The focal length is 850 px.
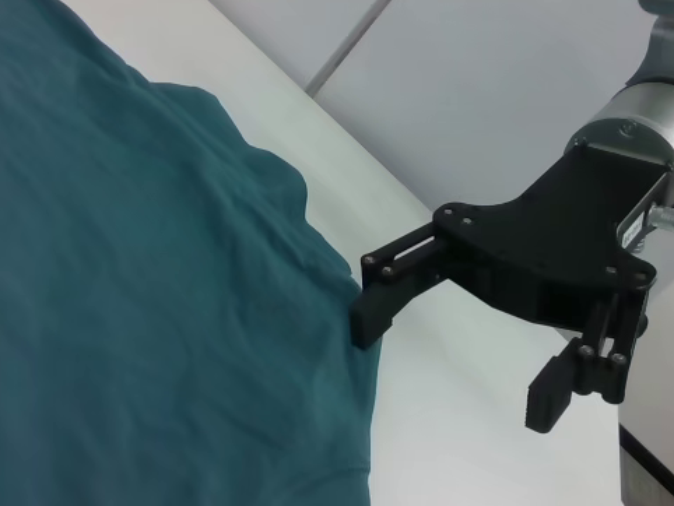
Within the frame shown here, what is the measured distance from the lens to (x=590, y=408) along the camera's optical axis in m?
0.684

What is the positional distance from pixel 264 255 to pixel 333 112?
1.178 feet

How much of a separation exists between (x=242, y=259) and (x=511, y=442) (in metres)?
0.213

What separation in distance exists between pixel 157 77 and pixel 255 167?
9.5 centimetres

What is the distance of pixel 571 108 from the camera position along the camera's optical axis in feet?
2.391

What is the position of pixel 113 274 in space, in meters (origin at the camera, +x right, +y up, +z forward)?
(-0.100, -0.010, 0.383)

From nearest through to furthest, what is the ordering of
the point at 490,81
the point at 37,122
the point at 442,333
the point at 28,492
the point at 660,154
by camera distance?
the point at 28,492
the point at 660,154
the point at 37,122
the point at 442,333
the point at 490,81

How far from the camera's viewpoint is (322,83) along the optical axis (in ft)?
2.665

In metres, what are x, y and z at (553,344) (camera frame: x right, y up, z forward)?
(0.188, -0.080, 0.741)

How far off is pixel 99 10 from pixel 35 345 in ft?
1.180

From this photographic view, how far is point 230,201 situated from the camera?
1.628 ft

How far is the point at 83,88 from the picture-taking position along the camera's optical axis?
0.471 meters

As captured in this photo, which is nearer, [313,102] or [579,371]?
[579,371]

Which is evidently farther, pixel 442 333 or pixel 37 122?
pixel 442 333

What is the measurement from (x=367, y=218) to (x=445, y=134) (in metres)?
0.160

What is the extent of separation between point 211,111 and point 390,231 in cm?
17.9

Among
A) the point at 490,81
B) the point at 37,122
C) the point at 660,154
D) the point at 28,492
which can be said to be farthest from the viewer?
the point at 490,81

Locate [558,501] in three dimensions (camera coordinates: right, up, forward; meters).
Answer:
(0.135, -0.152, 0.523)

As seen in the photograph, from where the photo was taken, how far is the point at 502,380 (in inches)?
23.79

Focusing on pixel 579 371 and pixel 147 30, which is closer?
pixel 579 371

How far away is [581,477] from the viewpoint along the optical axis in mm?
573

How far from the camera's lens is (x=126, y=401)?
33.0 centimetres

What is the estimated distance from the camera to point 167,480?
31.4 cm
